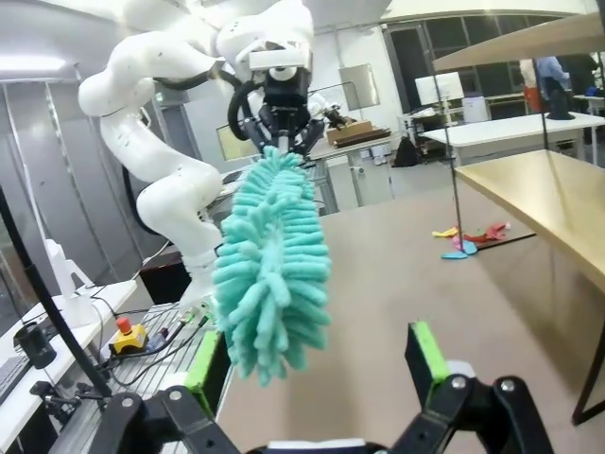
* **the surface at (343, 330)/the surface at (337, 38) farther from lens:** The surface at (337, 38)
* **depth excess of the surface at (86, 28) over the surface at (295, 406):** 1891 mm
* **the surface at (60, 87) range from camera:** 3026 mm
